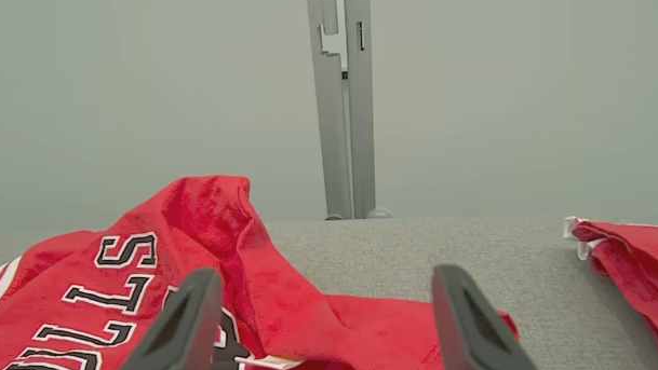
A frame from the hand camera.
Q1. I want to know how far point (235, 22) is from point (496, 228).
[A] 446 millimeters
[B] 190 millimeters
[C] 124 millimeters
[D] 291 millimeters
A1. [A] 446 millimeters

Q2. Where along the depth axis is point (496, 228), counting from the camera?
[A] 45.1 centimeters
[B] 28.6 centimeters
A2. [A] 45.1 centimeters

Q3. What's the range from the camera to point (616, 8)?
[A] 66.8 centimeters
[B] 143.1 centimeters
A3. [A] 66.8 centimeters

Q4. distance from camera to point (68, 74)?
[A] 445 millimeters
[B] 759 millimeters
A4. [B] 759 millimeters

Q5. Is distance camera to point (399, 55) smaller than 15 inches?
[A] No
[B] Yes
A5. [A] No

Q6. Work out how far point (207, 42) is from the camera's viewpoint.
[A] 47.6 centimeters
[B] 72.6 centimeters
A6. [B] 72.6 centimeters

